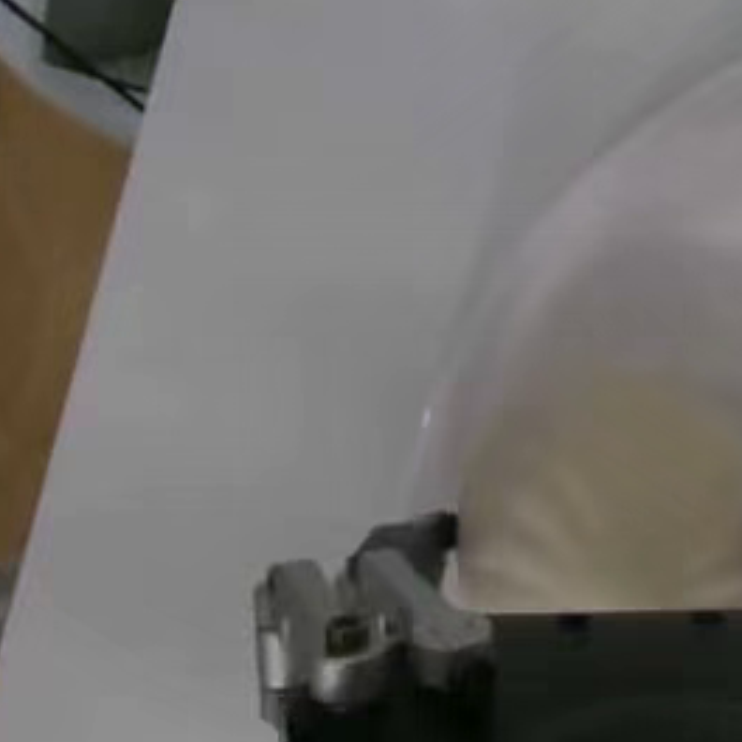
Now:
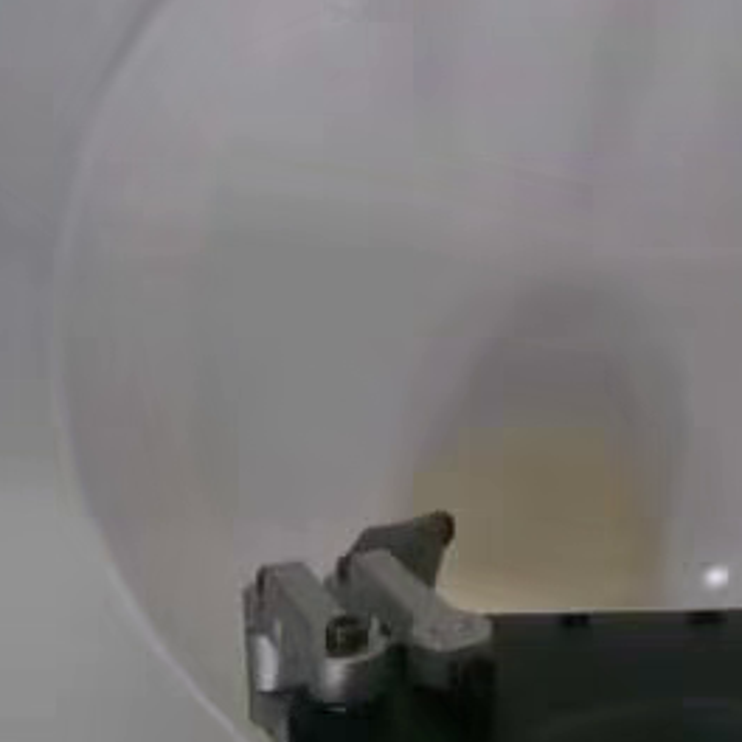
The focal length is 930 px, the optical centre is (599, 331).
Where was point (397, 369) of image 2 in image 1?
out of view
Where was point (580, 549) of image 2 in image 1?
out of view
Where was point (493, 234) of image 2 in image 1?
out of view
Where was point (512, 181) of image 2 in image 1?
out of view
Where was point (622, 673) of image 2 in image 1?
on the gripper
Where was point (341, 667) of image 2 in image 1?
on the gripper
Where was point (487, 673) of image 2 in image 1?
on the gripper
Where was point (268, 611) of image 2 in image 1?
on the gripper
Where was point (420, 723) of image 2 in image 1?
on the gripper
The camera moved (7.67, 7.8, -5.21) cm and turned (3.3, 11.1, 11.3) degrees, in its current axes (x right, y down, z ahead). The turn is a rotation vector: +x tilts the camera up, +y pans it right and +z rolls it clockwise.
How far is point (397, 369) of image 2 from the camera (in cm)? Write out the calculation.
Match in image 1: out of view, so can't triangulate
Depth ≈ 29.7 cm
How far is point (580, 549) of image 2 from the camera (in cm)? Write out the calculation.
Match in image 1: out of view, so can't triangulate
Depth ≈ 29.7 cm
